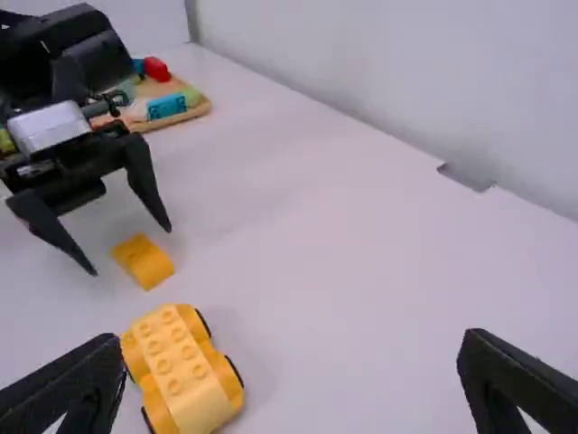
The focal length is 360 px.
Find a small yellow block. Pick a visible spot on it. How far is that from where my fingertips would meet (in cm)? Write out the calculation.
Where the fingertips would meet: at (292, 351), depth ≈ 9.5 cm
Small yellow block: at (149, 266), depth ≈ 31.4 cm
Forward = object depth − fingertip depth = 31.4 − 9.5 = 21.9 cm
Right of the fingertips ≈ -12.6 cm
Down from the fingertips ≈ 0.5 cm
Distance = √(forward² + right² + down²) = √(21.9² + (-12.6)² + 0.5²) = 25.3 cm
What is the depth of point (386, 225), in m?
0.381
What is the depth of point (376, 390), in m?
0.251
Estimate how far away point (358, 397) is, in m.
0.247
